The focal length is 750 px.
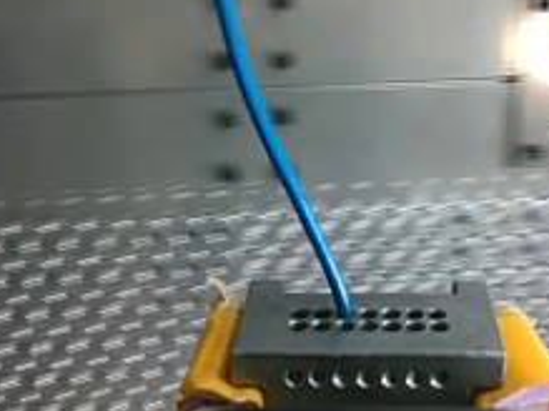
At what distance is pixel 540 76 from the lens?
1.325ft

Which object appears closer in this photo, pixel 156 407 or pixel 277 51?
pixel 277 51

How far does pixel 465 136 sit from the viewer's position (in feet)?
1.360

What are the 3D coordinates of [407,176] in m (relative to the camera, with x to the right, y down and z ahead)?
(0.075, -0.016, 0.421)

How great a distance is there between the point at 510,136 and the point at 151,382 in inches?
9.90

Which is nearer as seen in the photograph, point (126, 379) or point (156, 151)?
point (156, 151)

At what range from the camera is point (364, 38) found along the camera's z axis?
0.403 metres

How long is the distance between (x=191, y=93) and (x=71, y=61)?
6.3 cm

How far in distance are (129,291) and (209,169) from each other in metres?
0.085

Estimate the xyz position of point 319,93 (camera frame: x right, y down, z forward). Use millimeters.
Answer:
(25, -61, 410)

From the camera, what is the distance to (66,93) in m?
0.413

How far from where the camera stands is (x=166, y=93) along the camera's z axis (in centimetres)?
41.2

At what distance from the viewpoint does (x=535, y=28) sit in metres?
0.398

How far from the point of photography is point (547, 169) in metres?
0.418

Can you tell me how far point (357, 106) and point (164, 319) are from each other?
0.164 metres

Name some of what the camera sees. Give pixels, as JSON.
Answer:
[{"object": "grey connector", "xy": [364, 337]}]

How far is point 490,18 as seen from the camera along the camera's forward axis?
1.309 ft
